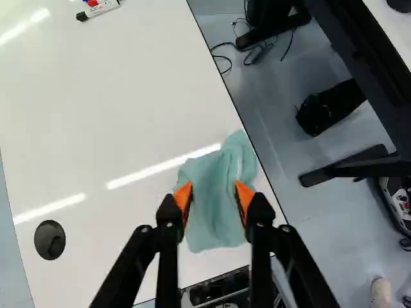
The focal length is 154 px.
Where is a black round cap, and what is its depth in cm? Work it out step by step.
Position in the image: (49, 240)
Edge pixels: (50, 220), (50, 260)
Size in pixels = 260 − 220 = 40 px
Real size ≈ 8.9 cm
Depth = focal length × real size ÷ size in pixels = 154 × 8.9 ÷ 40 = 34.3 cm
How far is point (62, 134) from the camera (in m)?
0.360
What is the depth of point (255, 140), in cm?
108.8
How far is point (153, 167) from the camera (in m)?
0.334
